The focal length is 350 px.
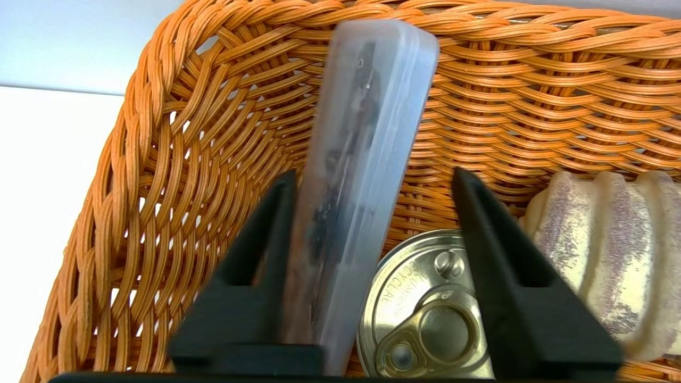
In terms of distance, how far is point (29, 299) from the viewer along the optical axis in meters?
0.181

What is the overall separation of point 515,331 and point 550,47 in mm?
80

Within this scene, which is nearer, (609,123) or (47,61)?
(609,123)

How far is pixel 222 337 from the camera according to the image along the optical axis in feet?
0.239

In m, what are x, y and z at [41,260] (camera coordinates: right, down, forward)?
(-0.164, 0.035, 0.186)

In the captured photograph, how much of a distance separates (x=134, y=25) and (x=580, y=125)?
0.179 metres

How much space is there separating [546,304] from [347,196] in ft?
0.180

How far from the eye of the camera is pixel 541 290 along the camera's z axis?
0.084 m

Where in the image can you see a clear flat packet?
[362, 175]

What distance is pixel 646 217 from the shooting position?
4.42 inches

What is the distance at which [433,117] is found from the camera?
0.435 ft

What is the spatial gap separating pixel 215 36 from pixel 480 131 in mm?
100

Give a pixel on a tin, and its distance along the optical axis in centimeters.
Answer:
[426, 314], 12.0 centimeters

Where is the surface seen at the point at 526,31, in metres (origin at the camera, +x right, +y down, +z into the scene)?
(0.052, -0.047, 0.098)

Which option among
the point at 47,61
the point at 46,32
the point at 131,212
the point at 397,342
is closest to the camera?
the point at 131,212

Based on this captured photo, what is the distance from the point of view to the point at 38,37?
16.0 cm

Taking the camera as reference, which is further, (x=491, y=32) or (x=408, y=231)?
(x=408, y=231)

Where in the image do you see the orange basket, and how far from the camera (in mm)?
(175, 160), 105 mm

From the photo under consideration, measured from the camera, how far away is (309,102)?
0.135 meters

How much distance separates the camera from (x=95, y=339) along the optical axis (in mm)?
89
